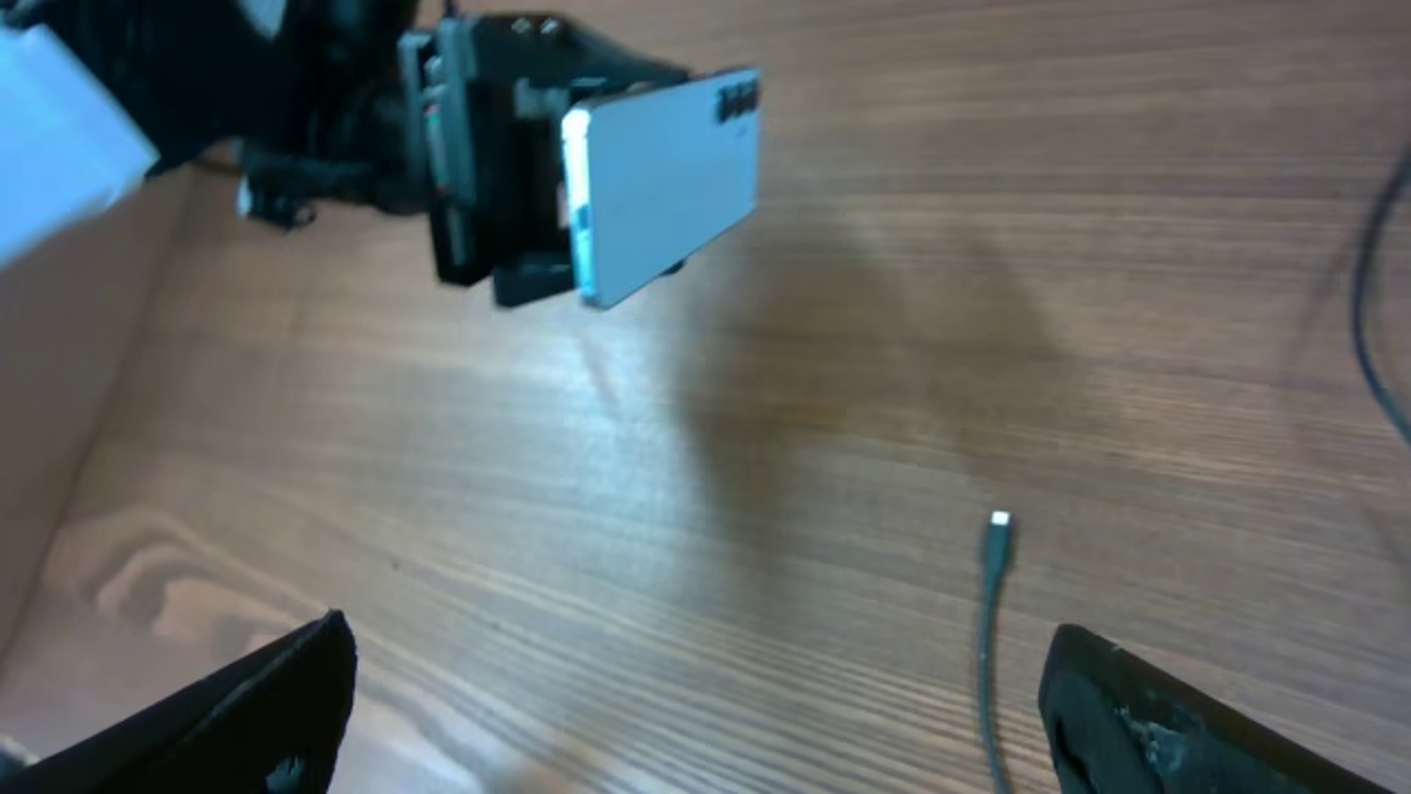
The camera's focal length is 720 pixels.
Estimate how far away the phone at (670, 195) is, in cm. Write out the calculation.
Actual size: about 6.8 cm
Edges: (650, 91), (683, 258)
Size in pixels = sqrt((683 - 650)^2 + (258 - 91)^2) = 170 px
Distance from the camera = focal length * actual size / size in pixels = 720 * 6.8 / 170 = 28.8 cm
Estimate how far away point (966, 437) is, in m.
0.393
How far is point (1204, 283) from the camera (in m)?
0.367
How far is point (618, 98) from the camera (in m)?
0.239
